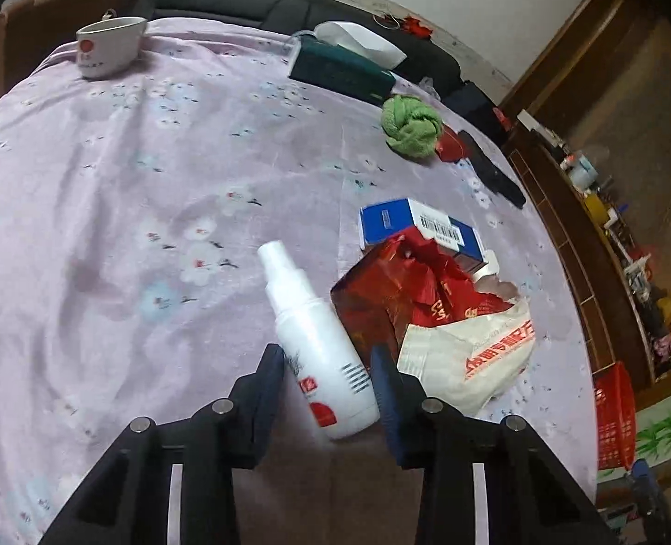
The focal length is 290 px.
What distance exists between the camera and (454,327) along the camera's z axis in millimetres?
140

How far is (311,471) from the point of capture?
107 mm

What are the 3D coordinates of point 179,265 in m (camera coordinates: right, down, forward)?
(-0.080, -0.004, 0.132)

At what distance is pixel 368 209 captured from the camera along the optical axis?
0.198 m

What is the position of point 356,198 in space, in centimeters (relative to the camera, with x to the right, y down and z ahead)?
(1.6, -5.8, 22.0)

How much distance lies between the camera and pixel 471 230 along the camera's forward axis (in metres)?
0.208

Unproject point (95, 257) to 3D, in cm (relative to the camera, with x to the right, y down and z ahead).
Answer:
(-12.4, -0.8, 10.8)

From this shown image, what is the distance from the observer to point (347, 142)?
0.266 m

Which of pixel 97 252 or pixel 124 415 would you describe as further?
pixel 97 252

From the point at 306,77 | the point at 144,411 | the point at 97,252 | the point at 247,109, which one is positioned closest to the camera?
the point at 144,411

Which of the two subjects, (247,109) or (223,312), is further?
(247,109)

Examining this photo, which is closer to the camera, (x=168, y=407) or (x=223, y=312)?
(x=168, y=407)

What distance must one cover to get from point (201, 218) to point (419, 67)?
142.1cm

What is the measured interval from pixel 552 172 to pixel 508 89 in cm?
94.1

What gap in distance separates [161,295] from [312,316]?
75mm

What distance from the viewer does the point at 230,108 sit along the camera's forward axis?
0.731 ft

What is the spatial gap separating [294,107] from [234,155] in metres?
0.122

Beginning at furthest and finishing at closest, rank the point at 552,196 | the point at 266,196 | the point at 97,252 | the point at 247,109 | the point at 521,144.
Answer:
the point at 521,144 > the point at 552,196 > the point at 247,109 > the point at 266,196 > the point at 97,252

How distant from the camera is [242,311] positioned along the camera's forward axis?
0.444 feet

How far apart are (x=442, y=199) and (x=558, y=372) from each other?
0.788ft

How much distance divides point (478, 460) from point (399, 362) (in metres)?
0.063

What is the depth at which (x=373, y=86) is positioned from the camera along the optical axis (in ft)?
1.086

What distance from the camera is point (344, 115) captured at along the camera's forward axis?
0.301 metres
